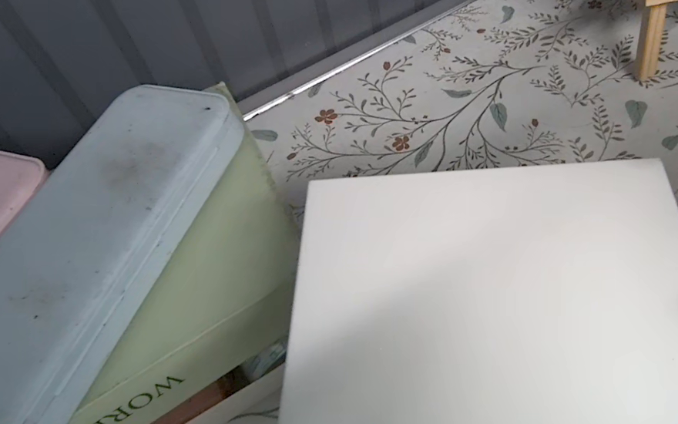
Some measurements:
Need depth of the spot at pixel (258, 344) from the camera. Roughly 302 mm from the viewpoint.
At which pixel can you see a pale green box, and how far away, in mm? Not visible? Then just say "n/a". (173, 341), 282 mm
